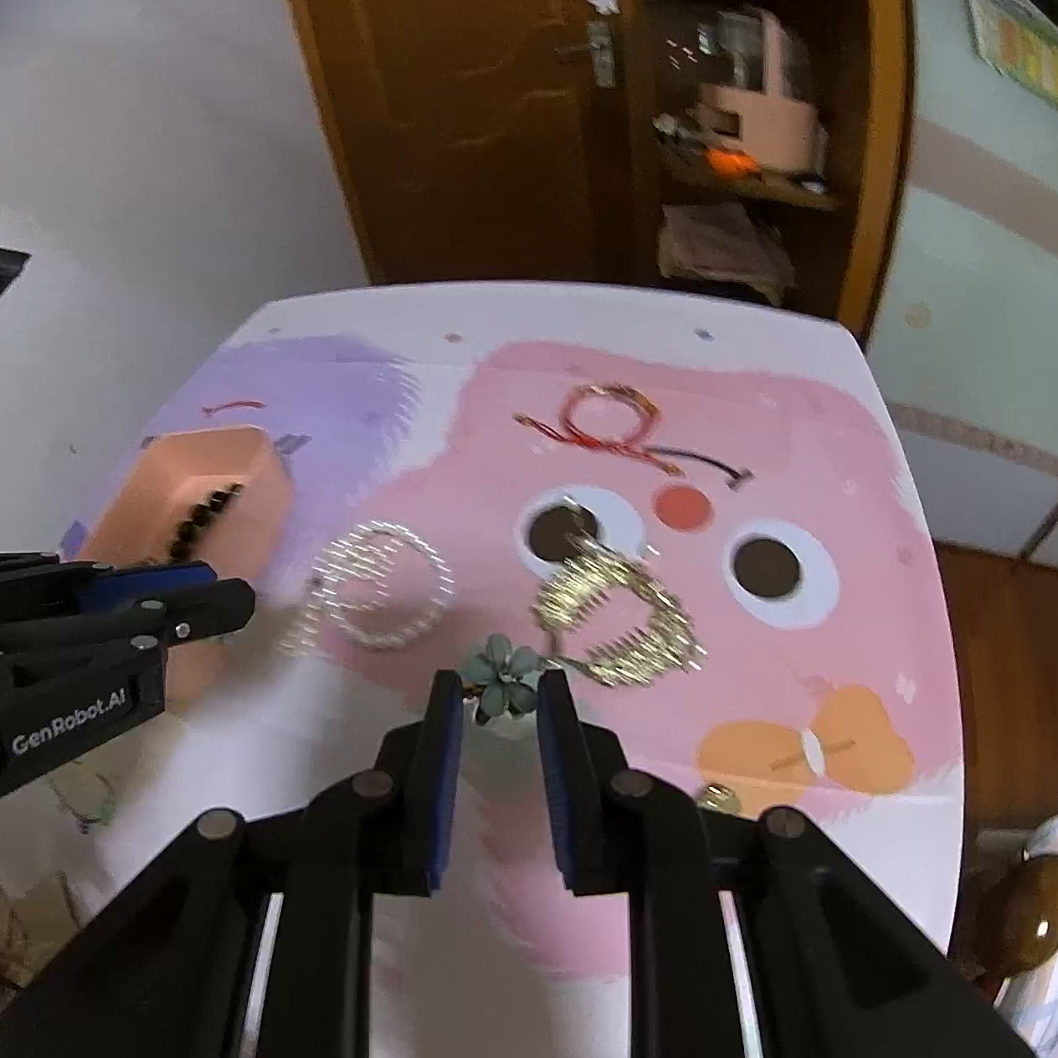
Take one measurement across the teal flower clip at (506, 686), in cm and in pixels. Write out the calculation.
Physical size ≈ 2.2 cm
Edges: (490, 636), (517, 717)
Size in pixels = √((517 - 490)² + (717 - 636)²) = 85 px
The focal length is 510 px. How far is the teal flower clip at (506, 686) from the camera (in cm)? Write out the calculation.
Distance from the camera = focal length × physical size / size in pixels = 510 × 2.2 / 85 = 13.2 cm
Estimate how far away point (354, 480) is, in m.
0.32
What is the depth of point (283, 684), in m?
0.24
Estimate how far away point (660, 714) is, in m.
0.21
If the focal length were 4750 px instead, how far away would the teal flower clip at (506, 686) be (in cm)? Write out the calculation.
Distance from the camera = focal length × physical size / size in pixels = 4750 × 2.2 / 85 = 122.9 cm
